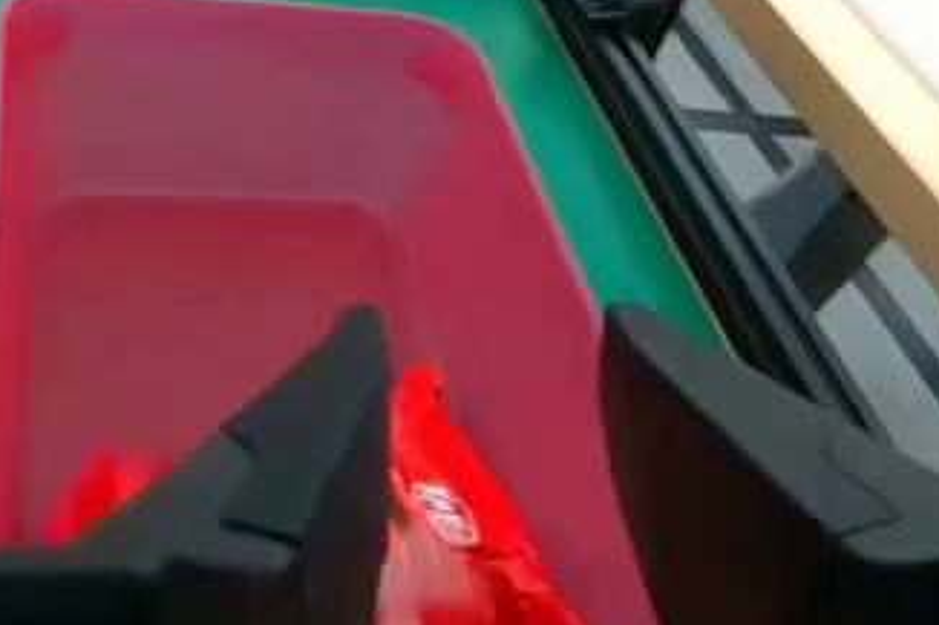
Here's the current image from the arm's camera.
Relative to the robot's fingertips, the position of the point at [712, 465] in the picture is lower.
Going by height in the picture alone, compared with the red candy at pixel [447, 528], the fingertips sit higher.
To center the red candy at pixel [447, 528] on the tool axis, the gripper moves 0.1 cm right and 8.4 cm down.
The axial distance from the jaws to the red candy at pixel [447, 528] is 7.3 cm.
